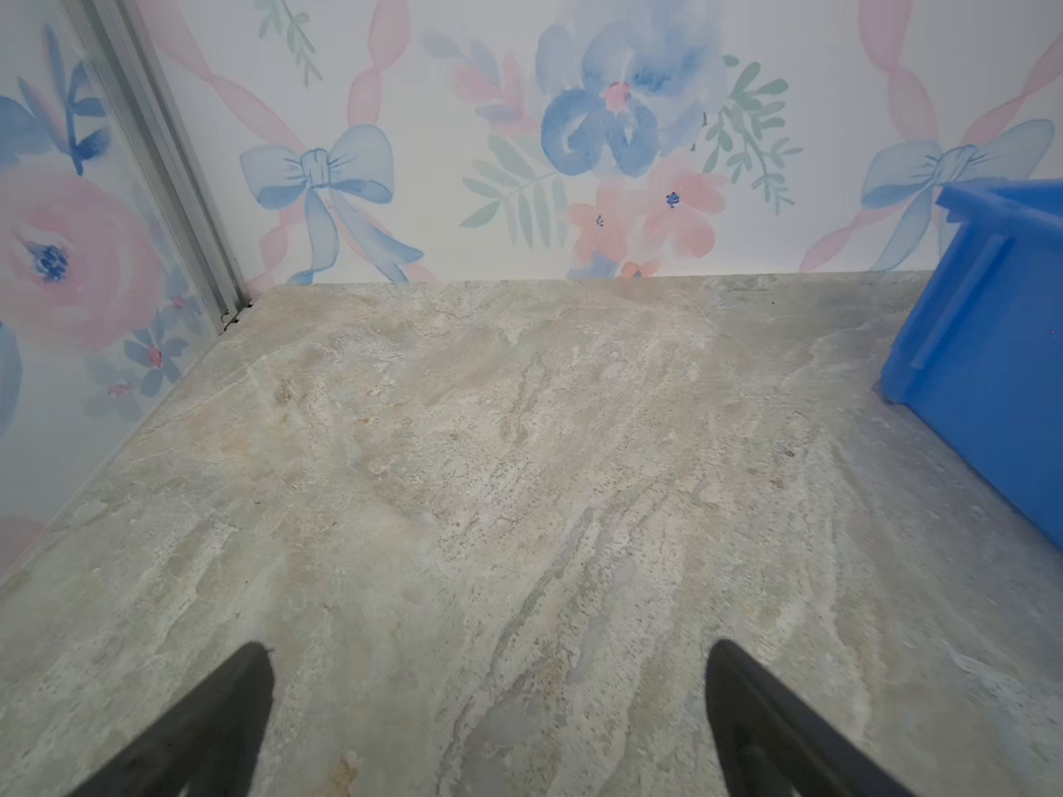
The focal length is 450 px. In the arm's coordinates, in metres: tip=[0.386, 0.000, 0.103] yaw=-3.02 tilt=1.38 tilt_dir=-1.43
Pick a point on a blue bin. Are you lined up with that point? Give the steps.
Blue bin: at (1010, 363)
Where the gripper would land, going straight down: (506, 791)
Error right in the picture ≈ 0.248 m
Error up in the picture ≈ 0.133 m
Picture right, in the arm's axes = (cos(yaw), sin(yaw)) = (cos(-3.02), sin(-3.02)) = (-0.993, -0.121)
Picture up, in the arm's axes = (-sin(yaw), cos(yaw)) = (0.121, -0.993)
Move = error right × picture right + error up × picture up = 0.248 × (-0.993, -0.121) + 0.133 × (0.121, -0.993) = (-0.230, -0.162) m
Target = tip + move = (0.386, 0.000) + (-0.230, -0.162) = (0.156, -0.162) m
Length of the move = √((-0.230)² + (-0.162)²) = 0.281 m
Lined up (within 0.02 m)? 0.281 ≥ 0.02, so no
